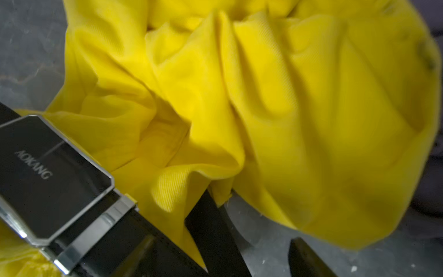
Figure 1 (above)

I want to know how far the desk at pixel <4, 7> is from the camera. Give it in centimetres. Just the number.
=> 26.3
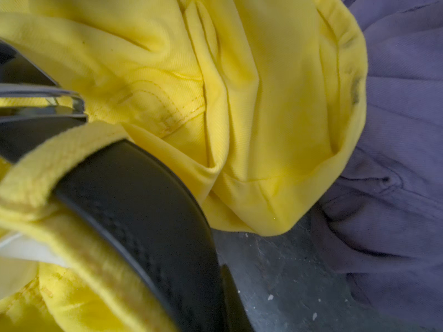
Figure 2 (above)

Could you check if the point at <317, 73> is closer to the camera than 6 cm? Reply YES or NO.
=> NO
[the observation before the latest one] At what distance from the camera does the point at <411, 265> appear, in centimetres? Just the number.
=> 18.0
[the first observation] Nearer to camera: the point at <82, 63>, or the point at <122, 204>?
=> point at <122, 204>
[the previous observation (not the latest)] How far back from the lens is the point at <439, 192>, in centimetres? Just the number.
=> 13.1
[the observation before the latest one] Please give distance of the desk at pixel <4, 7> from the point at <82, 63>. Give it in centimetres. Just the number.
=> 20.5
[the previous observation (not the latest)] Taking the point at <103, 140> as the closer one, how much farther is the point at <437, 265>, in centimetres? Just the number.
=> 2.8
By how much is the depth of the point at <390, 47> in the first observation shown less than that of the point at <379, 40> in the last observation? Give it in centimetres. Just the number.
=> 2.8
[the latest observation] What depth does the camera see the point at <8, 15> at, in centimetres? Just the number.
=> 10.5
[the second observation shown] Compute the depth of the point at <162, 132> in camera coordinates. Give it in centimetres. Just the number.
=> 12.5
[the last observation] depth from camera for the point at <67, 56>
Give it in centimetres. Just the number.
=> 11.4
